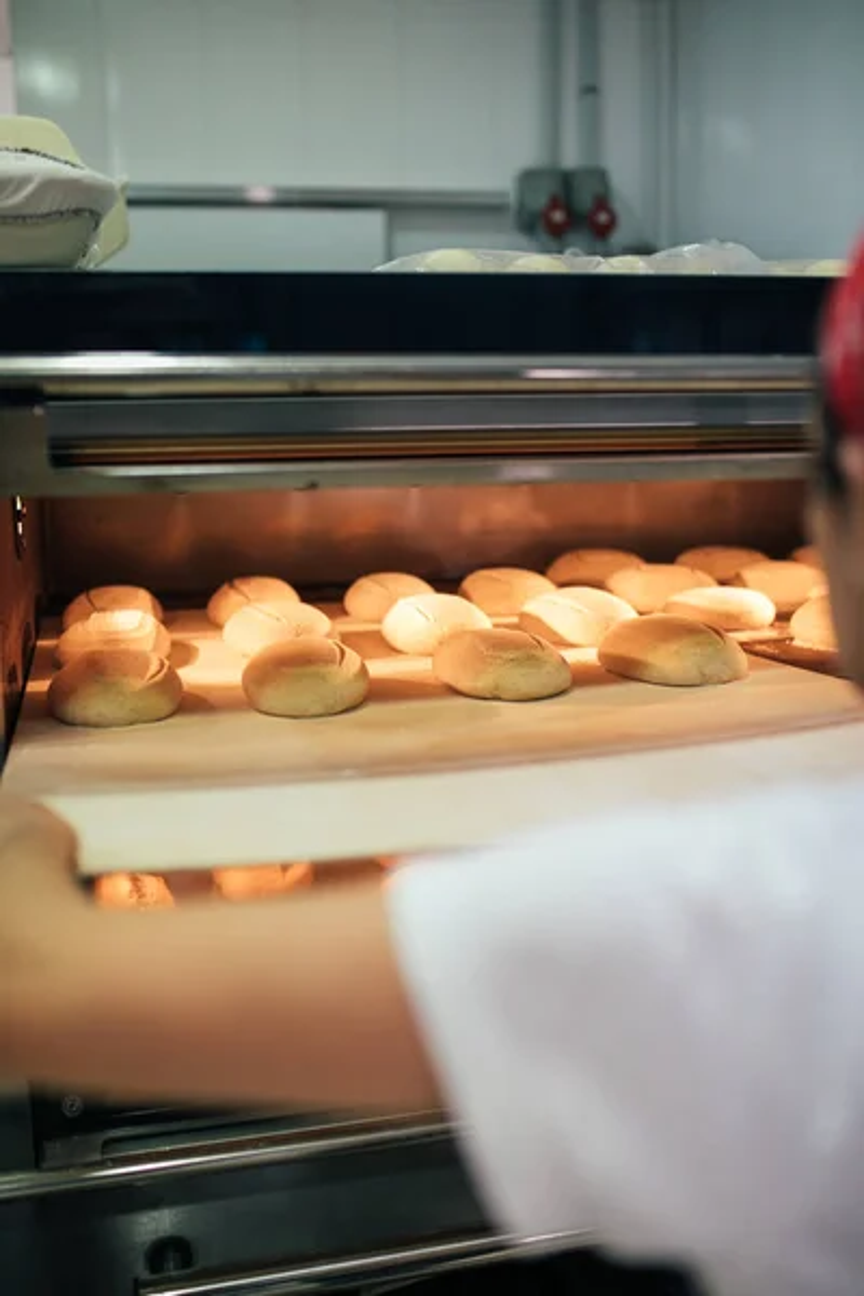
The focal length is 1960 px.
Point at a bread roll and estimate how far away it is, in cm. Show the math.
Position in the image: (672, 653)
Edge pixels: (601, 644), (746, 659)
Apparent size = √((746 − 601)² + (659 − 644)²) = 146 px
Physical size ≈ 11.0 cm
Depth = focal length × physical size / apparent size = 1960 × 11.0 / 146 = 147.7 cm
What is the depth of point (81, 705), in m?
1.37
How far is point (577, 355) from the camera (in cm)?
118.5
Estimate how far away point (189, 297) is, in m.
1.14
